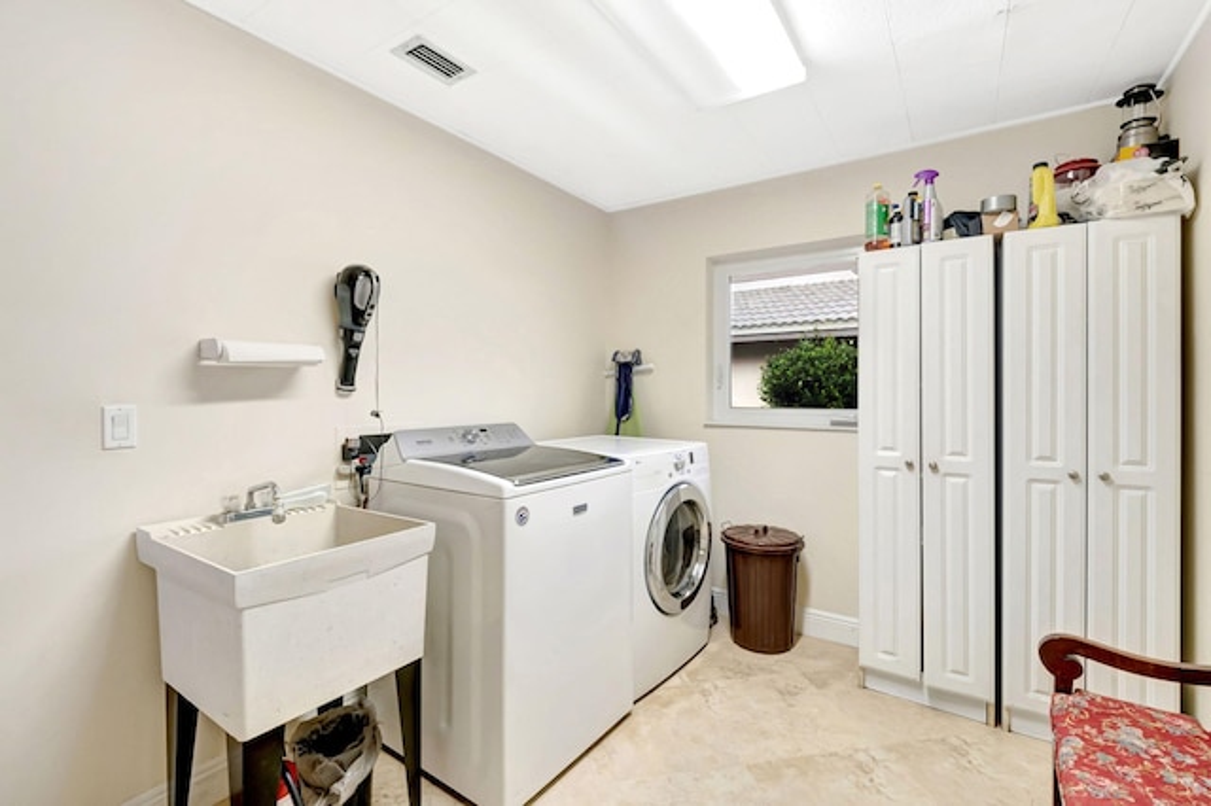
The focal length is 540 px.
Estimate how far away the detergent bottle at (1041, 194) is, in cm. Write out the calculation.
Opposite edges: (1037, 162), (1046, 227)
True span ≈ 22.9 cm
Span in pixels = √((1046 − 1037)² + (227 − 162)²) = 66 px
Depth = focal length × true span / span in pixels = 540 × 22.9 / 66 = 187.4 cm
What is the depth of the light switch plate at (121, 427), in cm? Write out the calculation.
Opposite edges: (119, 404), (119, 450)
True span ≈ 12.1 cm
Span in pixels = 450 − 404 = 46 px
Depth = focal length × true span / span in pixels = 540 × 12.1 / 46 = 142.0 cm
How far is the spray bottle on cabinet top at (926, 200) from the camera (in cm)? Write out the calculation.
Opposite edges: (925, 168), (931, 242)
True span ≈ 28.1 cm
Span in pixels = √((931 − 925)² + (242 − 168)²) = 74 px
Depth = focal length × true span / span in pixels = 540 × 28.1 / 74 = 205.1 cm
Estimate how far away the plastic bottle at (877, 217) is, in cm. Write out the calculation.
Opposite edges: (878, 183), (877, 250)
True span ≈ 27.1 cm
Span in pixels = √((878 − 877)² + (250 − 183)²) = 67 px
Depth = focal length × true span / span in pixels = 540 × 27.1 / 67 = 218.4 cm
